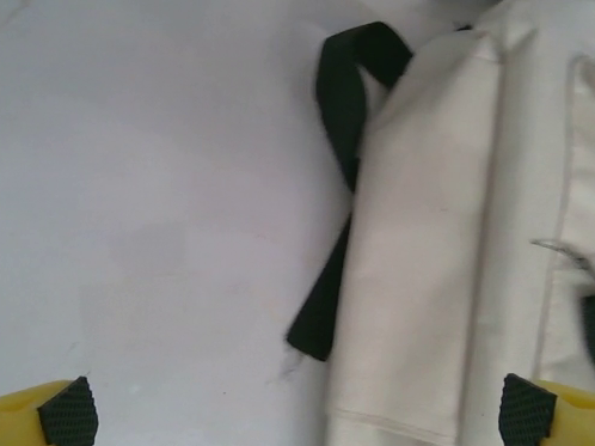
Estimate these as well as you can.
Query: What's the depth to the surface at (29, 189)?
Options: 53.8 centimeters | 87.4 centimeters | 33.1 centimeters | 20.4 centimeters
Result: 20.4 centimeters
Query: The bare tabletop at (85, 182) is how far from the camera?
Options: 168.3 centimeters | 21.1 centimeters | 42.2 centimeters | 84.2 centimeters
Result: 21.1 centimeters
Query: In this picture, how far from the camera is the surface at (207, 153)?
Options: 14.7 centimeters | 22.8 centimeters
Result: 22.8 centimeters
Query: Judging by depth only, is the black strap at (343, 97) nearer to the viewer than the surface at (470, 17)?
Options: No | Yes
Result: Yes
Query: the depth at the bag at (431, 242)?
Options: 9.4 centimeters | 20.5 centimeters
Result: 20.5 centimeters
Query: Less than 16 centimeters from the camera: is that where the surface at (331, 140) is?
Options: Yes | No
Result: No
